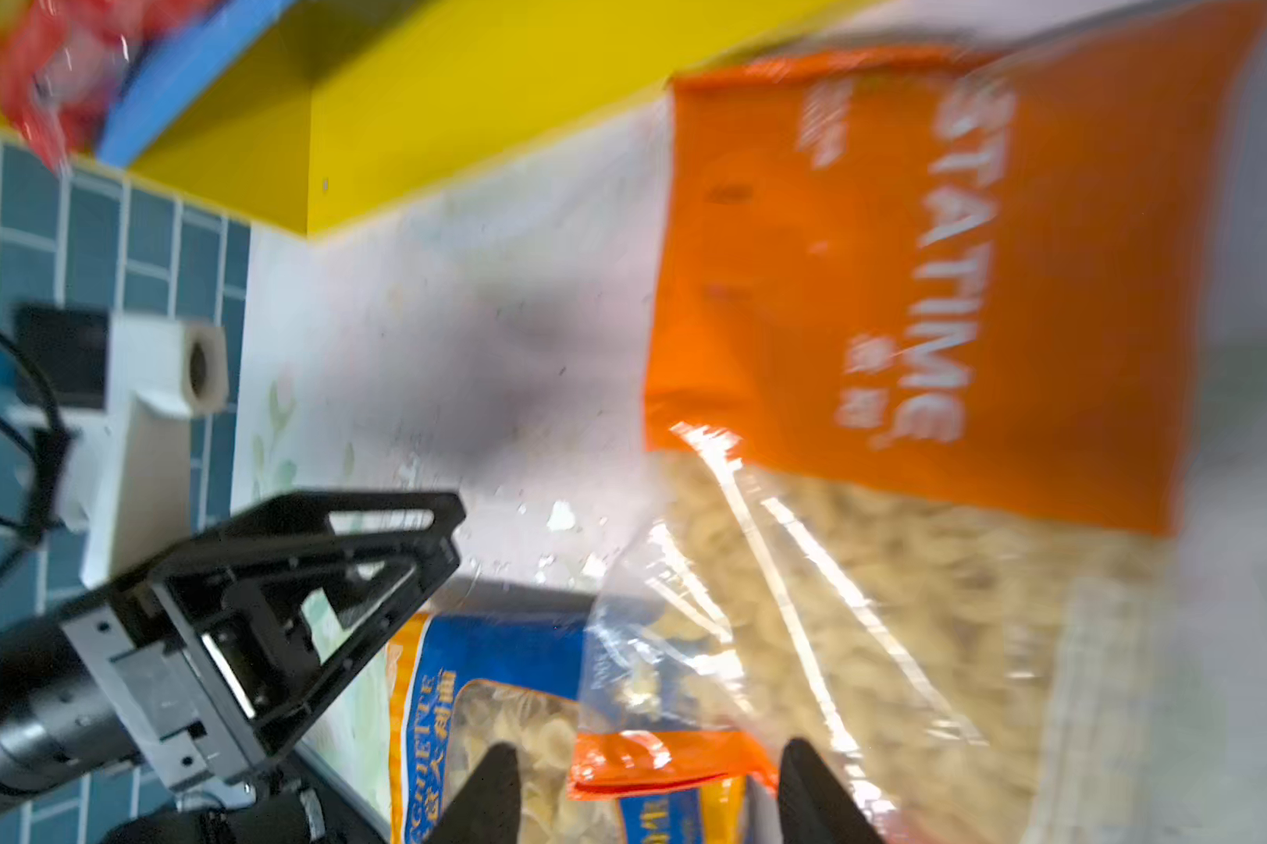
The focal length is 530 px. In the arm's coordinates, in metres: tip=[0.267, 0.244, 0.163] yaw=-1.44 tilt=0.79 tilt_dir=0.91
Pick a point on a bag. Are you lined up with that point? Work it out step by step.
Bag: at (890, 586)
Where the gripper would land if lowered straight down: (634, 769)
Offset right in the picture ≈ 0.021 m
Offset up in the picture ≈ 0.017 m
Picture right, in the arm's axes = (cos(yaw), sin(yaw)) = (cos(-1.44), sin(-1.44)) = (0.130, -0.991)
Picture up, in the arm's axes = (-sin(yaw), cos(yaw)) = (0.991, 0.130)
Move = offset right × picture right + offset up × picture up = 0.021 × (0.130, -0.991) + 0.017 × (0.991, 0.130) = (0.020, -0.019) m
New position = tip + move = (0.267, 0.244) + (0.020, -0.019) = (0.287, 0.225) m
Distance to move = √(0.020² + (-0.019)²) = 0.028 m
Lined up (within 0.02 m)? 0.028 ≥ 0.02, so no
